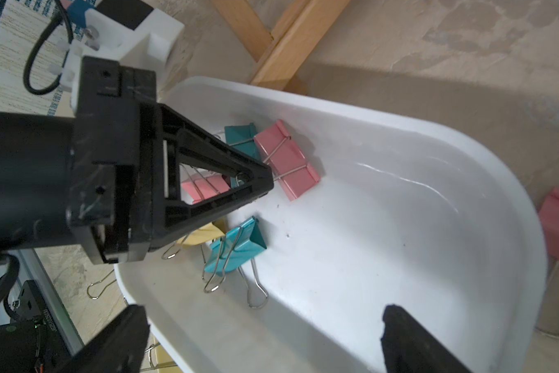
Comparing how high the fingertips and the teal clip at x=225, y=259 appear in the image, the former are lower.
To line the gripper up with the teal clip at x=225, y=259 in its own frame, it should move 31 mm left and 72 mm down.
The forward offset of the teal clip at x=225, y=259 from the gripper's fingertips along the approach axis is 102 mm.
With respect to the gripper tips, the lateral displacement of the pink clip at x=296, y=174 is 22 mm right.
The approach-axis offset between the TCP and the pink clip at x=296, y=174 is 110 mm.
